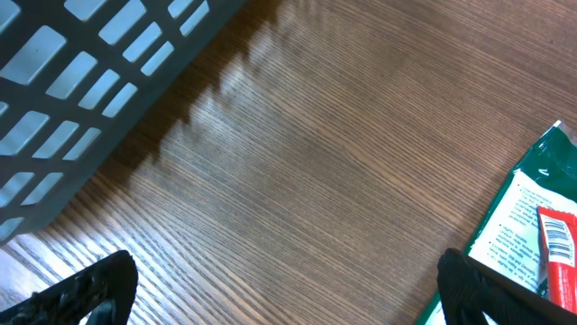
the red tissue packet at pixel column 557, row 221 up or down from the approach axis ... down
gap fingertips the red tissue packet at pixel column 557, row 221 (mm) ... 215
